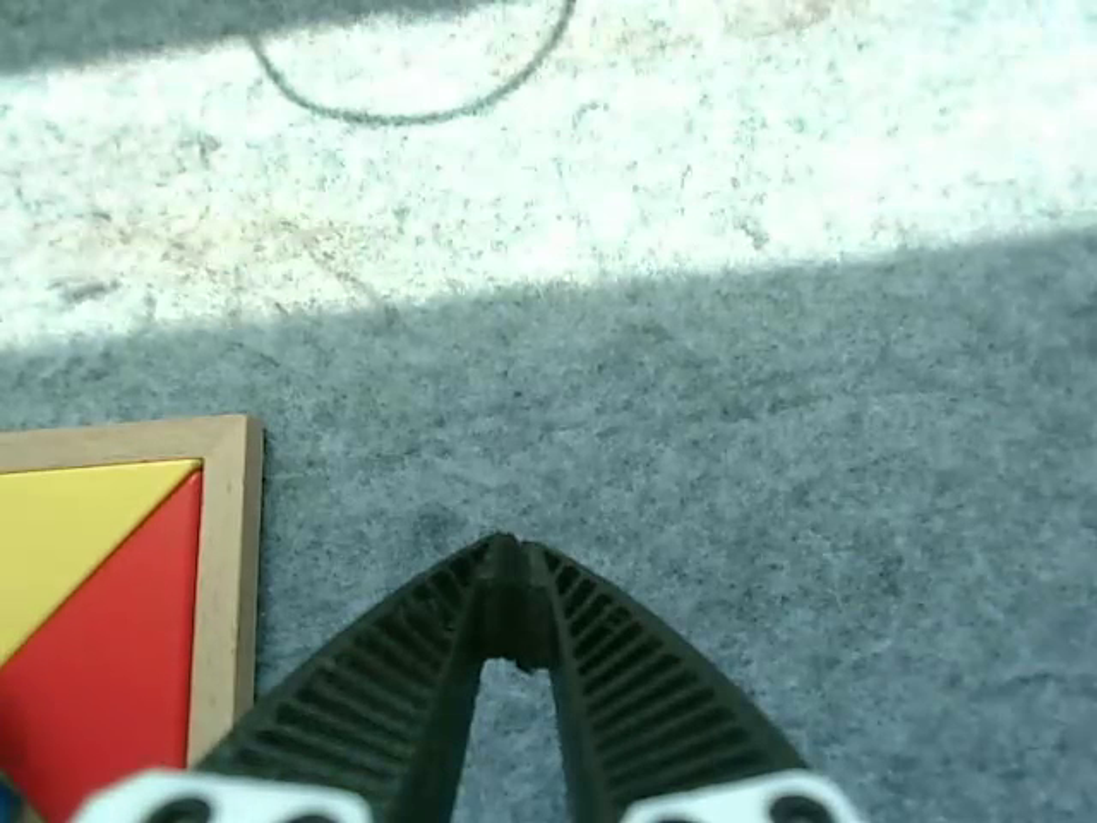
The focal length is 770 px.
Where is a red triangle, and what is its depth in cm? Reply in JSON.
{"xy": [96, 686], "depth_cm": 15.9}
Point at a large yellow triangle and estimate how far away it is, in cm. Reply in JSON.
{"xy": [65, 518], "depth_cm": 16.8}
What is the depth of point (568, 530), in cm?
17.0
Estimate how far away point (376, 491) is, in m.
0.175
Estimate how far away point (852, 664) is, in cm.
15.9
